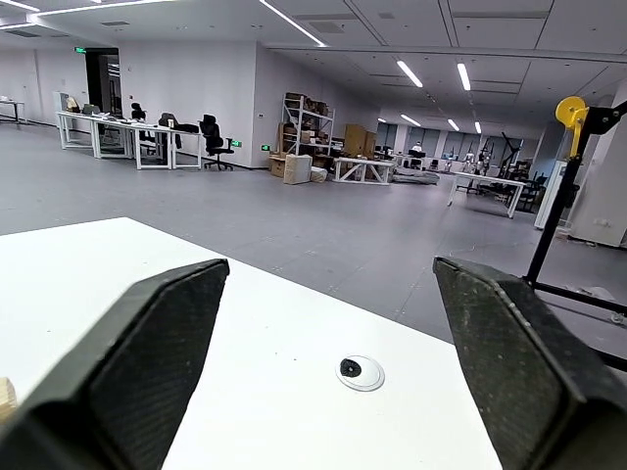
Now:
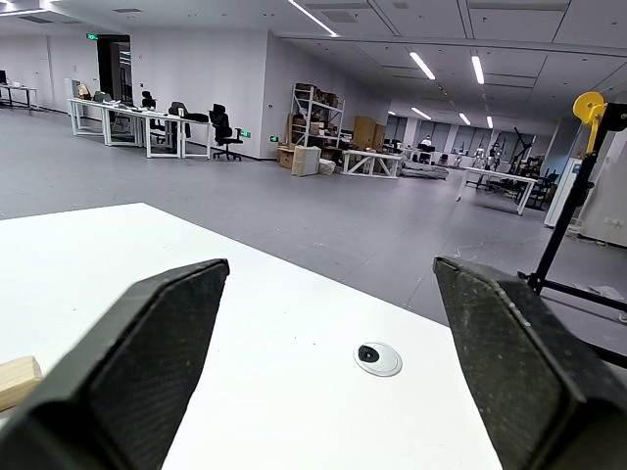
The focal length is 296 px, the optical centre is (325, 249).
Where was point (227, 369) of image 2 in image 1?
[205, 390]
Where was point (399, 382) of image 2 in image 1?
[382, 396]
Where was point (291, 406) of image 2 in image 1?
[270, 427]
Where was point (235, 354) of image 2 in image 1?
[214, 374]
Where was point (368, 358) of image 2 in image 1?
[350, 373]
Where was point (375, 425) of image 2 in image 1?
[356, 444]
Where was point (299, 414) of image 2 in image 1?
[278, 436]
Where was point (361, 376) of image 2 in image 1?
[343, 391]
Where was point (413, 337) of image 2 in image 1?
[398, 348]
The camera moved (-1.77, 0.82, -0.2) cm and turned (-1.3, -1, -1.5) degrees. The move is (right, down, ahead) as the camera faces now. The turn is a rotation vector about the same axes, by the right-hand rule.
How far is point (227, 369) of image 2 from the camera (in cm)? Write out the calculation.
Same point in image 1: (205, 390)
Lens distortion: small
Without the rotation = (205, 390) rotated by (1.3, 1, 1.5) degrees = (209, 378)
Shift in x = 209 - 227 = -18 px
Pixels from centre = 209 - 325 = -116 px
Depth = (focal length · move right - pixels from centre · move ahead) / shift = (296 · (-1.77) - (-116) · (-0.2)) / (-18) = (-523.92 - 23.2) / (-18) = -547.12 / (-18) = 30.4 cm
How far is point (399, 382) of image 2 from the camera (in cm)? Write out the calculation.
Same point in image 1: (382, 396)
Lens distortion: small
Without the rotation = (382, 396) rotated by (1.3, 1, 1.5) degrees = (383, 390)
Shift in x = 383 - 399 = -16 px
Pixels from centre = 383 - 325 = 58 px
Depth = (focal length · move right - pixels from centre · move ahead) / shift = (296 · (-1.77) - 58 · (-0.2)) / (-16) = (-523.92 - (-11.6)) / (-16) = -512.32 / (-16) = 32.0 cm
